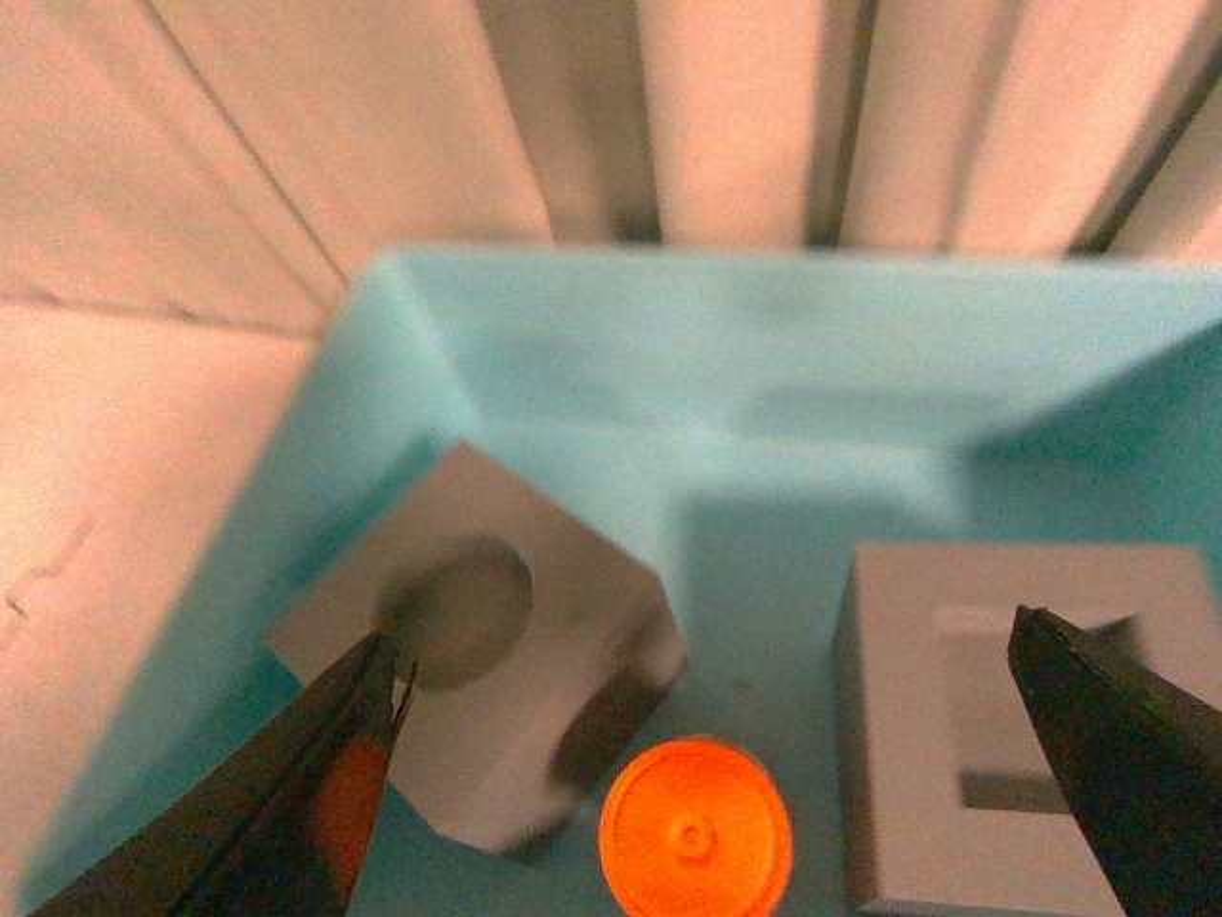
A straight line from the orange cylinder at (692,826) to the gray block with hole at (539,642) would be 6.5 centimeters long.
